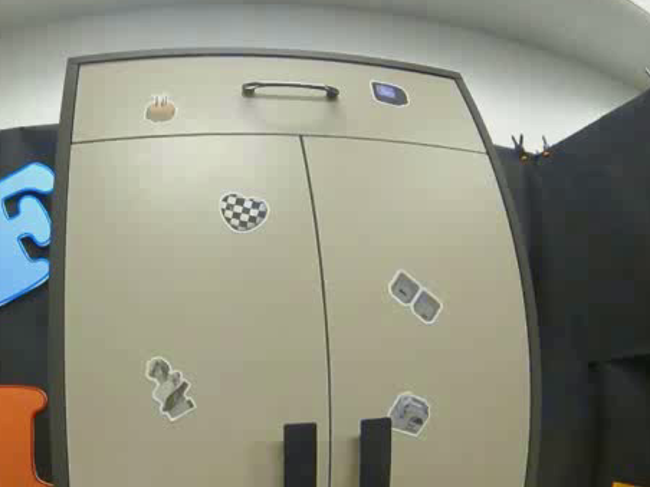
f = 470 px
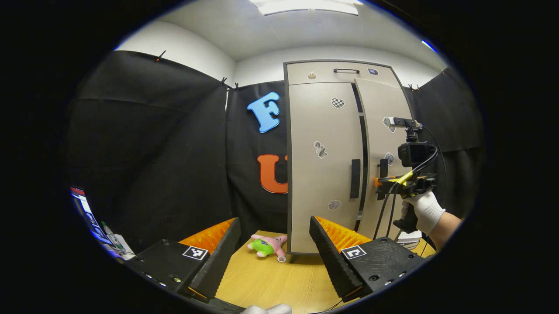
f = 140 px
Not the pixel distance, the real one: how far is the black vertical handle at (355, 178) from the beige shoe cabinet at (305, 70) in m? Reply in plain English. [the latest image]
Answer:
Best guess: 0.511 meters.
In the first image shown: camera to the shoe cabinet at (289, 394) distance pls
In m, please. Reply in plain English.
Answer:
Close to 0.420 meters.
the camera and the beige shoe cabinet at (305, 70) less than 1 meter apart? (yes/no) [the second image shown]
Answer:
Yes
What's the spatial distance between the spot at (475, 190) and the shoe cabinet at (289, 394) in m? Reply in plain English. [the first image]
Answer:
approx 0.378 meters
